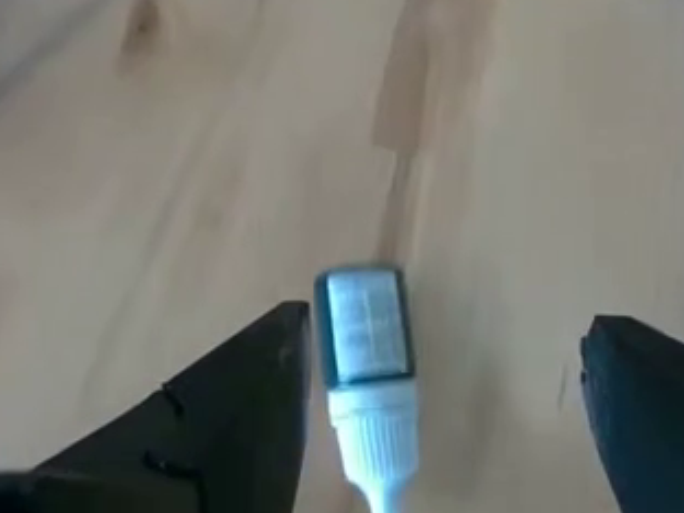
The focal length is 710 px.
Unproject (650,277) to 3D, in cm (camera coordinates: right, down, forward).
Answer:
(6.8, 0.5, 15.3)

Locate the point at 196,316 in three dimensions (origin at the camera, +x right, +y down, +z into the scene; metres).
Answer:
(-0.031, 0.013, 0.158)

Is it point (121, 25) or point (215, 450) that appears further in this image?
point (121, 25)

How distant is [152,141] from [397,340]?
76 millimetres

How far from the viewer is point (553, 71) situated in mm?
165

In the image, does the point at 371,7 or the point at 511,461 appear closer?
the point at 511,461

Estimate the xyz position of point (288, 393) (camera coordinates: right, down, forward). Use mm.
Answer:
(-6, 17, 90)

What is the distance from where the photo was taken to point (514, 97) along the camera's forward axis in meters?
0.164

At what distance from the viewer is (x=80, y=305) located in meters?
0.160

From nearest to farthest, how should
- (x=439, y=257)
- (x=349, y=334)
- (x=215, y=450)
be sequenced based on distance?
1. (x=215, y=450)
2. (x=349, y=334)
3. (x=439, y=257)

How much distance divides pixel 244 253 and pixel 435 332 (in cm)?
4.6

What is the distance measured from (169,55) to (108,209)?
0.040 meters

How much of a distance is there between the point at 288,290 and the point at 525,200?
0.057 metres

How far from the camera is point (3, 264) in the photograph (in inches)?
6.44

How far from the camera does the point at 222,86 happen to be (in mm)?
170

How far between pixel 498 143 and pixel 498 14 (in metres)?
0.034

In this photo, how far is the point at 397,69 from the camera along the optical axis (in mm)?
168

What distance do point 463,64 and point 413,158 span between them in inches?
1.07

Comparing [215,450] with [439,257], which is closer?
[215,450]

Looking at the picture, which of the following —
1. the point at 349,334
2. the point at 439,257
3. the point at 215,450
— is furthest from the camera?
the point at 439,257

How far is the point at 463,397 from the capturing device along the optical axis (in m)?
0.151

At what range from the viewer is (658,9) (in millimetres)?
167

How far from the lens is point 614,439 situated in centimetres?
9.5
